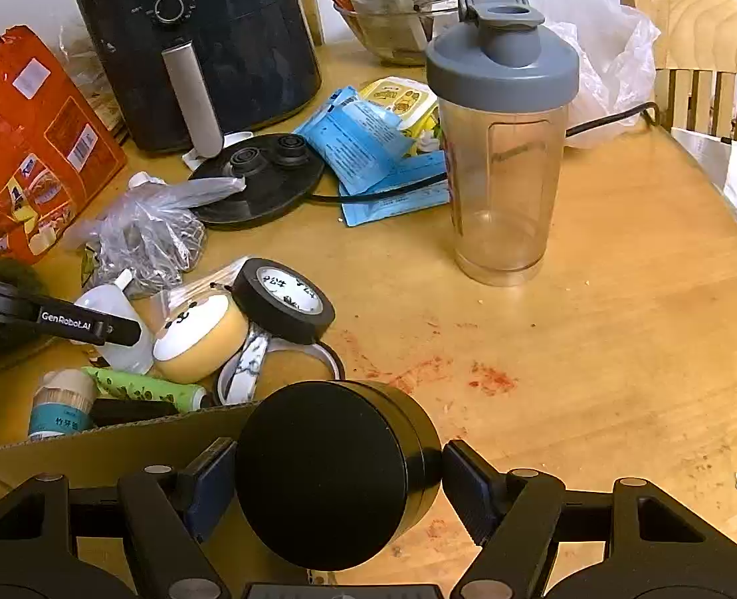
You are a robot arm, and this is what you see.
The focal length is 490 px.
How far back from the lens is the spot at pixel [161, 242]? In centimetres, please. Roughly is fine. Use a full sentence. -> The camera is separated from the spot at pixel [161, 242] by 41 cm.
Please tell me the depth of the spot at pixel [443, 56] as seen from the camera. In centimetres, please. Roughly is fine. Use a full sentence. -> In camera coordinates, the spot at pixel [443, 56] has a depth of 25 cm.
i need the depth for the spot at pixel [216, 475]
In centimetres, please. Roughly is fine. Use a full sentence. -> The spot at pixel [216, 475] appears at a camera distance of 11 cm.
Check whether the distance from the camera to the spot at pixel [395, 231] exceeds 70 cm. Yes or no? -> No.
